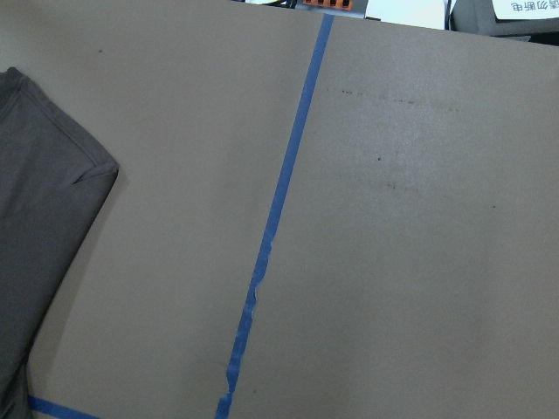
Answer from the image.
* **nearer item, the point at column 520, row 277 vs the point at column 3, row 203:** point at column 520, row 277
* **more remote of the point at column 85, row 106 and the point at column 475, row 294:** point at column 85, row 106
* **the point at column 247, row 215 camera depth (centimetres):** 35.3
* **the point at column 211, row 260 range from camera (centimetres):** 34.6
